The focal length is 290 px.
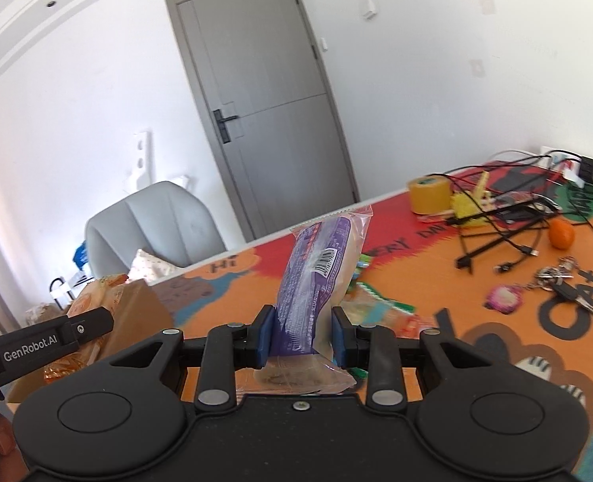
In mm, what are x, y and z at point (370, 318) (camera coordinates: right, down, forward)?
(67, 70, 257)

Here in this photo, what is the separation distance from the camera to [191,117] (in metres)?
1.699

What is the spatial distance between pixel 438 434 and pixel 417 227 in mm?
450

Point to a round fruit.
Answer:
(561, 234)

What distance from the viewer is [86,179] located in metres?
1.673

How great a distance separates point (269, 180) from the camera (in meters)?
1.952

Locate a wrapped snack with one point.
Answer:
(316,273)

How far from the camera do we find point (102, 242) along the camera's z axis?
32.29 inches

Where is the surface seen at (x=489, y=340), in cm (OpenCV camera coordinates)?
(17.8, 9.2, 22.2)

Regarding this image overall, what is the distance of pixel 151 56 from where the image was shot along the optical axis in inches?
58.61

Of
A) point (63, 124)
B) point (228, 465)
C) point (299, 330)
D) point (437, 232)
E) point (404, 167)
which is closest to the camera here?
point (228, 465)

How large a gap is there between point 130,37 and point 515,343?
2291 mm

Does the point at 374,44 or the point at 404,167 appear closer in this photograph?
the point at 374,44

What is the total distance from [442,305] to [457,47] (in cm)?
78.8

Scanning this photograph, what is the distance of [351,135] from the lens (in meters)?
1.773

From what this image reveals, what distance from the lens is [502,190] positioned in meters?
0.467

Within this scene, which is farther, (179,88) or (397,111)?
(179,88)

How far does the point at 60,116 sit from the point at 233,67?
1.308m

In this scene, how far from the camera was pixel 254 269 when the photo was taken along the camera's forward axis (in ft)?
1.625
